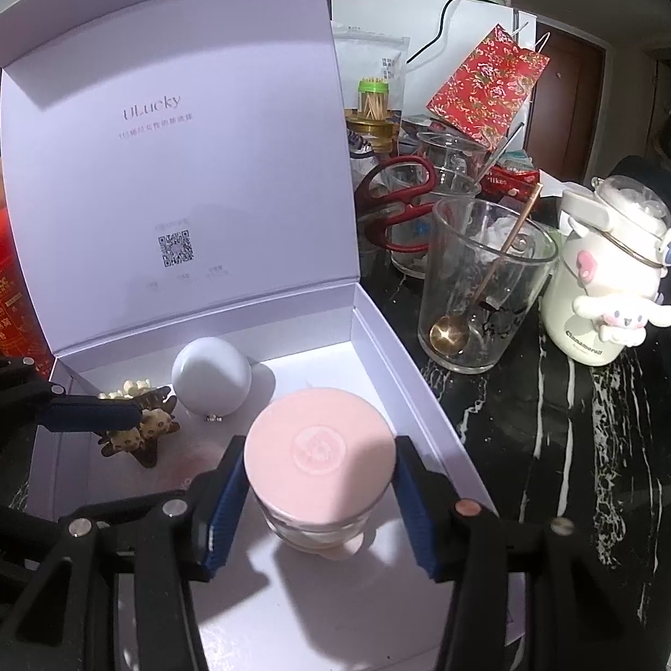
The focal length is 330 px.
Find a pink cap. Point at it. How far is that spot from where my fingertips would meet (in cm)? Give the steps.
Where the fingertips would meet: at (321, 447), depth ≈ 12.9 cm
Pink cap: at (318, 449), depth ≈ 10.4 cm
Forward = object depth − fingertip depth = 10.4 − 12.9 = -2.5 cm
Right of the fingertips ≈ -0.1 cm
Down from the fingertips ≈ -0.6 cm
Distance = √(forward² + right² + down²) = √((-2.5)² + (-0.1)² + (-0.6)²) = 2.6 cm
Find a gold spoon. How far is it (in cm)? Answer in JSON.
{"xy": [448, 336], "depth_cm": 22.3}
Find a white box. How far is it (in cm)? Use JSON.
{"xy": [106, 223], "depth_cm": 15.6}
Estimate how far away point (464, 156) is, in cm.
32.0
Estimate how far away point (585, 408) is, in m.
0.210
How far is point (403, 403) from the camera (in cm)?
18.6
